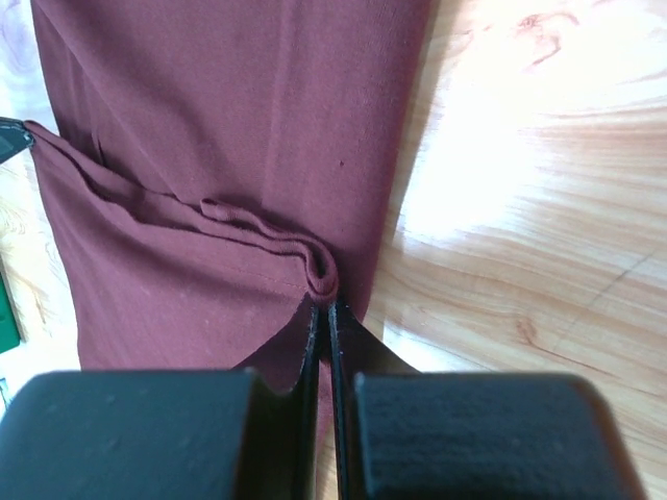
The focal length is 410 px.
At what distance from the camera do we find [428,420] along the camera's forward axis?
32 mm

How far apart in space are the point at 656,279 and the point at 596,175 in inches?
1.09

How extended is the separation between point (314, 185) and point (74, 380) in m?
0.111

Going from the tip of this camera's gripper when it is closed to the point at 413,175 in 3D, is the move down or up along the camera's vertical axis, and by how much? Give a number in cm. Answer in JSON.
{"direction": "up", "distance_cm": 4.3}

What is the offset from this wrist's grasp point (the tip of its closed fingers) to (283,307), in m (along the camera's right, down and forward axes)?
(-0.017, 0.003, 0.011)

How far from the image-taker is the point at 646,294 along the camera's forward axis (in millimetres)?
94

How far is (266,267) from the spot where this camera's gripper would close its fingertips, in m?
0.029

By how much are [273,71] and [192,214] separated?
77 millimetres

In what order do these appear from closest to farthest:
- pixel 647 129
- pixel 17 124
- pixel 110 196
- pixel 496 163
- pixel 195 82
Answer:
1. pixel 647 129
2. pixel 496 163
3. pixel 195 82
4. pixel 110 196
5. pixel 17 124

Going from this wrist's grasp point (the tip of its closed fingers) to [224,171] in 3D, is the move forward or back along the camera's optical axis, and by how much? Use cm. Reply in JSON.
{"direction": "forward", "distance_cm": 2.0}

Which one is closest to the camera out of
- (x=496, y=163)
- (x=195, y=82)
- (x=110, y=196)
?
(x=496, y=163)

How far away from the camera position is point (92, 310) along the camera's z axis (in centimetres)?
29.1

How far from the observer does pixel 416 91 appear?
0.380 ft

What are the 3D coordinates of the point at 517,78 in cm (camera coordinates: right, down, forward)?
(4.7, -4.2, 9.9)

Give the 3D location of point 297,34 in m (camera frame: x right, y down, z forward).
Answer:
(-0.010, -0.068, 0.127)

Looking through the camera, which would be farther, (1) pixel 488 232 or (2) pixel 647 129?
(1) pixel 488 232

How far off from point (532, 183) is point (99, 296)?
0.890 feet

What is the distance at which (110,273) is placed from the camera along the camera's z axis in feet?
0.770

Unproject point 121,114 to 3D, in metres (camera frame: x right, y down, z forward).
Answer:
(-0.101, -0.065, 0.195)

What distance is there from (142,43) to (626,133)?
0.190 meters

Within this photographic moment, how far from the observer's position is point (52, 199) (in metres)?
0.258

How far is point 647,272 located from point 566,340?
0.026 m

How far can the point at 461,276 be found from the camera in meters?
0.122

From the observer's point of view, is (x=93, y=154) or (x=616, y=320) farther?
(x=93, y=154)

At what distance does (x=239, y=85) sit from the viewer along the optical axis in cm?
15.3

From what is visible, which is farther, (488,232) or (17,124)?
(17,124)

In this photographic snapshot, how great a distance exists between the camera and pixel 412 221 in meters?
0.128
